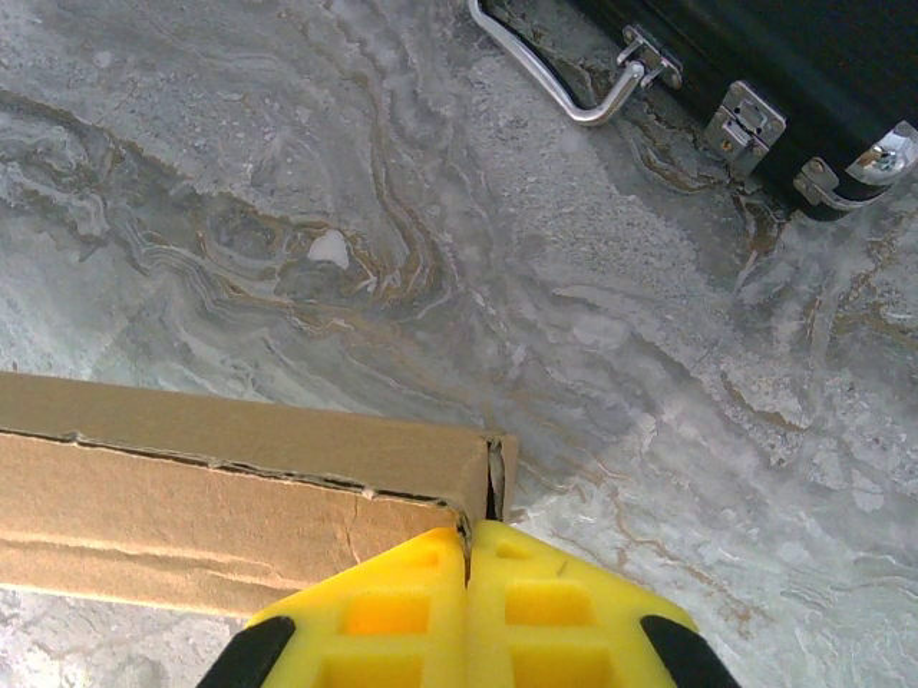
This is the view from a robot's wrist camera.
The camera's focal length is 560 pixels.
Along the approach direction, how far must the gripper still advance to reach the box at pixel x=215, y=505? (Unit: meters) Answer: 0.008 metres
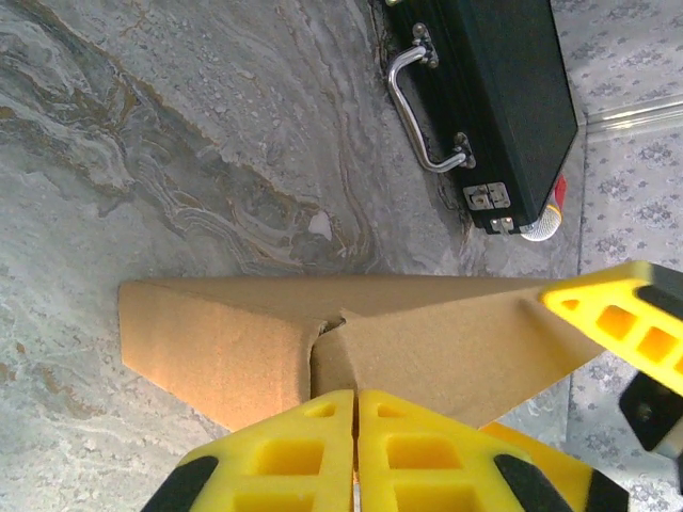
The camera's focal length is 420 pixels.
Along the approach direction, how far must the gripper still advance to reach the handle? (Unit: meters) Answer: 0.292 metres
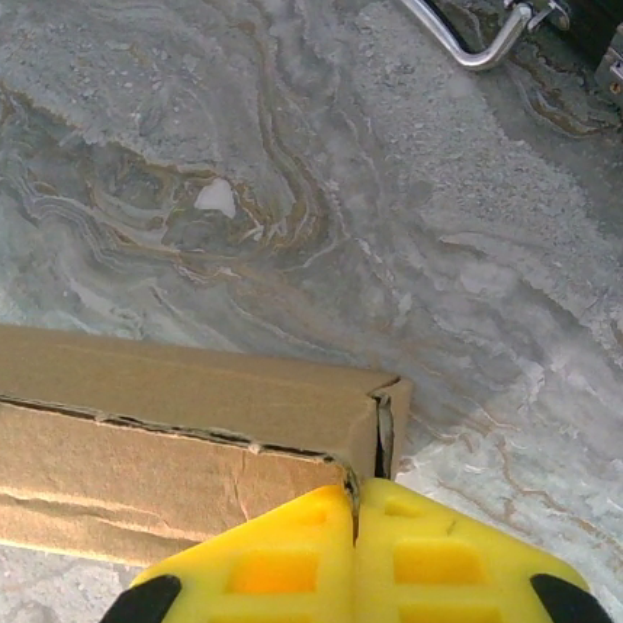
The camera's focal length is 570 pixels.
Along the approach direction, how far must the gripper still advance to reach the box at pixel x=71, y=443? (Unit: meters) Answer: 0.015 metres
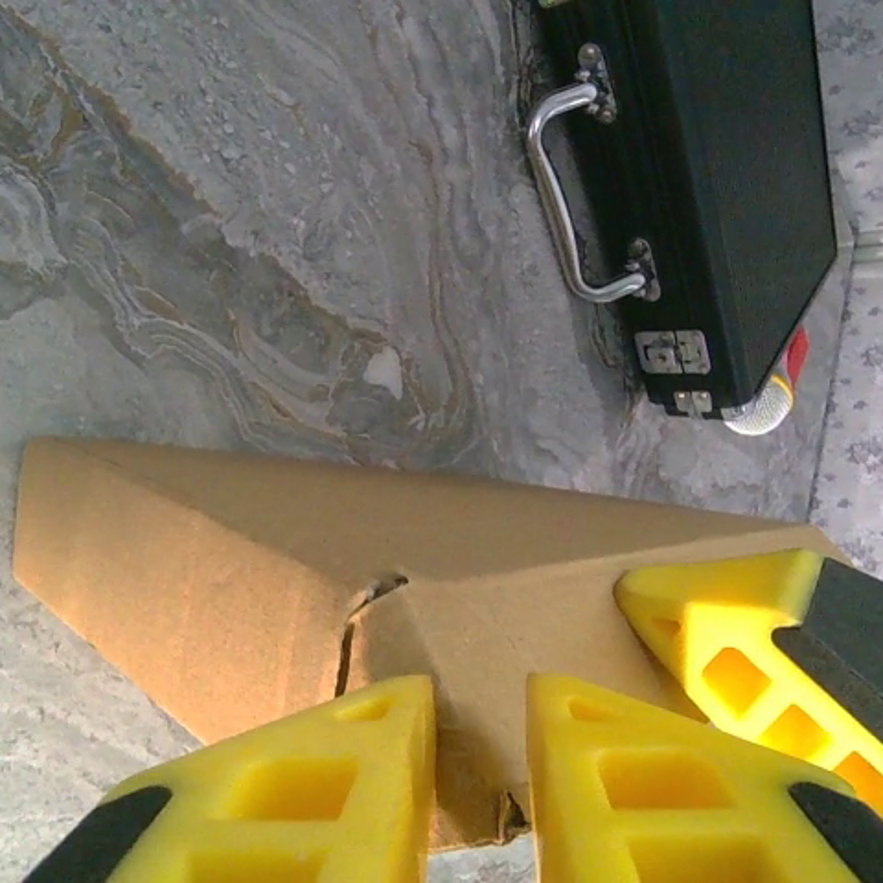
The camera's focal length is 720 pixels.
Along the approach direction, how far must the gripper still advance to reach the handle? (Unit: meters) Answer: 0.293 metres
